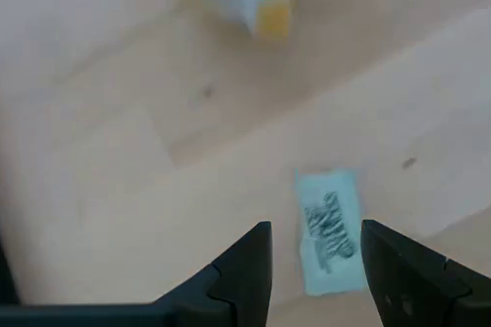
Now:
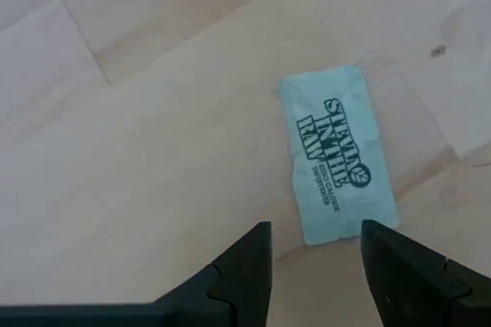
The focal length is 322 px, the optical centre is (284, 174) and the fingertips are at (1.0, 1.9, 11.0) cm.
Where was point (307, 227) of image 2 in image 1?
[309, 283]
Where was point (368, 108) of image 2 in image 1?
[356, 202]
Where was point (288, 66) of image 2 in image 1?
[301, 170]
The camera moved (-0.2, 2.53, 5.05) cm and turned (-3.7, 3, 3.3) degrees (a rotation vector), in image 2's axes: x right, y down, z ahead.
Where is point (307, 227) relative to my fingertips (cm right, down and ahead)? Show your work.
Same point in image 1: (309, 283)
Lens distortion: small
Corrected for the turn = (309, 283) rotated by (3.7, -3, -3.3) degrees = (297, 259)
Shift in y = 259 - 227 = 32 px
Pixels from centre = 259 - 174 = 85 px
Depth = (focal length × move down - pixels from centre × move ahead) / shift = (322 × 2.53 - 85 × 5.05) / 32 = (814.66 - 429.25) / 32 = 385.41 / 32 = 12.0 cm
Right of the camera = (x - centre x) × depth / focal length = (307 - 284) × 12.0 / 322 = 0.9 cm
Down from the camera = (y - centre y) × depth / focal length = (227 - 174) × 12.0 / 322 = 2.0 cm
Offset = (right, down, depth) - fingertips = (0.9, 2.0, 12.0) - (1.0, 1.9, 11.0) = (-0.1, 0.1, 1.0) cm
Is that point where the fingertips would close? maybe
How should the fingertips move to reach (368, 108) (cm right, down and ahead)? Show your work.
Same point in image 1: (356, 202)
Lens distortion: small
Corrected for the turn = (356, 202) rotated by (3.7, -3, -3.3) degrees = (339, 177)
Shift in y = 177 - 108 = 69 px
Pixels from centre = 177 - 174 = 3 px
Depth = (focal length × move down - pixels from centre × move ahead) / shift = (322 × 2.53 - 3 × 5.05) / 69 = (814.66 - 15.15) / 69 = 799.51 / 69 = 11.6 cm
Right of the camera = (x - centre x) × depth / focal length = (368 - 284) × 11.6 / 322 = 3.0 cm
Down from the camera = (y - centre y) × depth / focal length = (108 - 174) × 11.6 / 322 = -2.4 cm
Offset = (right, down, depth) - fingertips = (3.0, -2.4, 11.6) - (1.0, 1.9, 11.0) = (2.0, -4.3, 0.6) cm
Is that point where the fingertips would close? no
